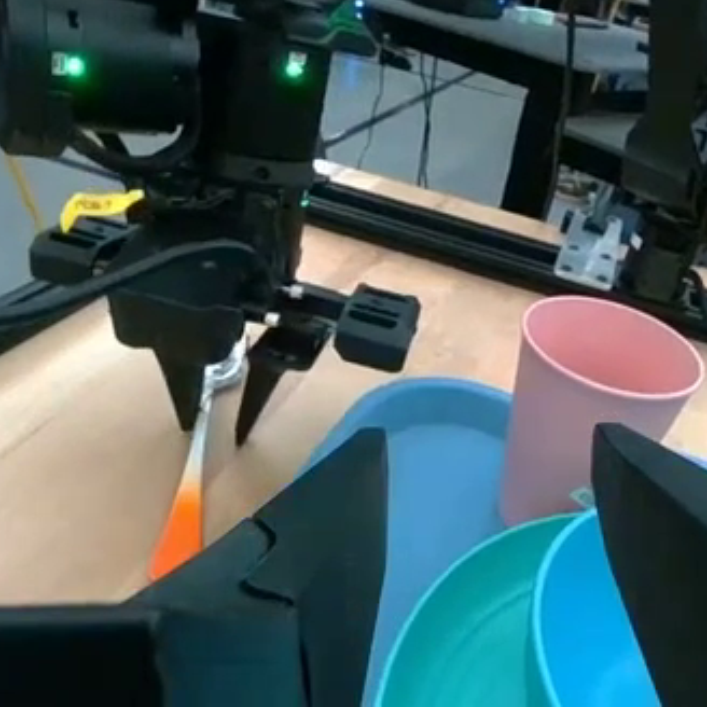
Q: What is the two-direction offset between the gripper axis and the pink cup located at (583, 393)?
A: 5.6 centimeters to the right, then 6.8 centimeters down
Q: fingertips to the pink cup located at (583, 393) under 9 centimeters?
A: No
